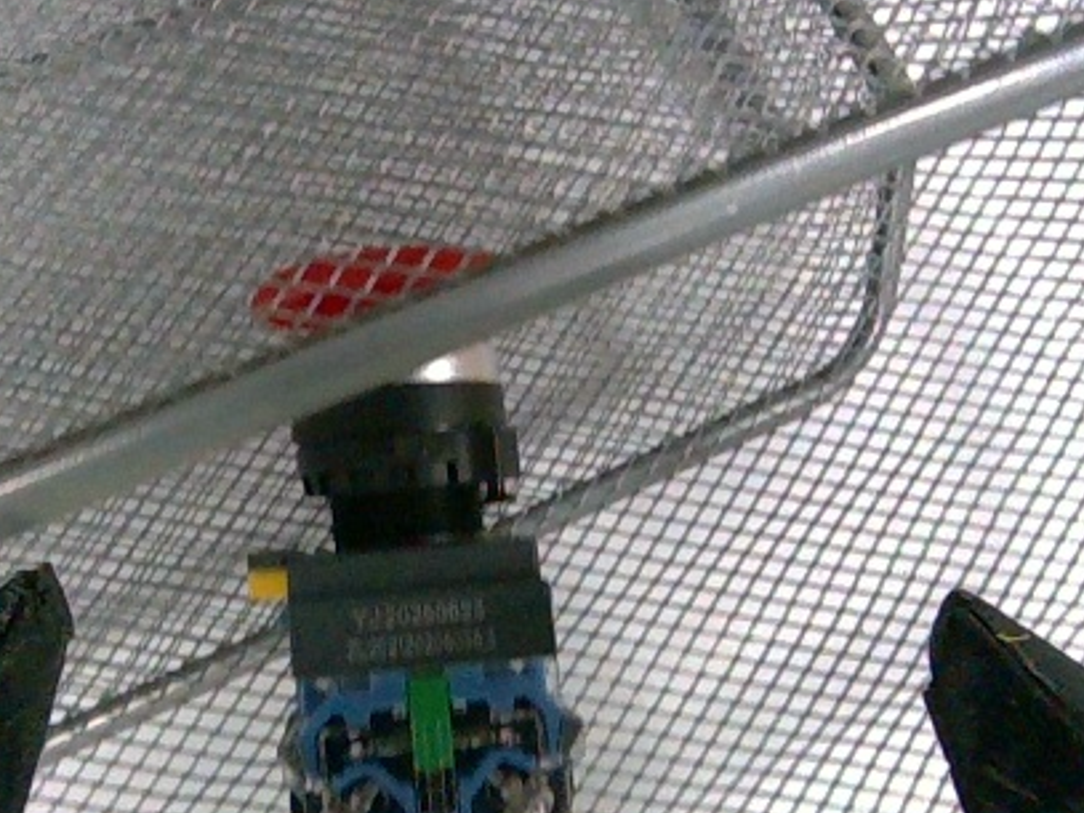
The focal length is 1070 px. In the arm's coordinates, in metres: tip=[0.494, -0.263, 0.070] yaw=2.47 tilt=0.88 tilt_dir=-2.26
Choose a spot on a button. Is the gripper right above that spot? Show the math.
Button: pixel (427, 702)
Where the gripper would land: (448, 619)
Offset right in the image ≈ -0.003 m
Offset up in the image ≈ -0.010 m
Image right, in the arm's axes = (cos(yaw), sin(yaw)) = (cos(2.47), sin(2.47)) = (-0.783, 0.622)
Image up, in the arm's axes = (-sin(yaw), cos(yaw)) = (-0.622, -0.783)
Move = offset right * image right + offset up * image up = -0.003 * (-0.783, 0.622) + (-0.010) * (-0.622, -0.783) = (0.009, 0.006) m
Goal = tip + move = (0.494, -0.263) + (0.009, 0.006) = (0.503, -0.257) m
Distance to move = sqrt(0.009^2 + 0.006^2) = 0.011 m
Lined up (within 0.02 m)? 0.011 < 0.02, so yes
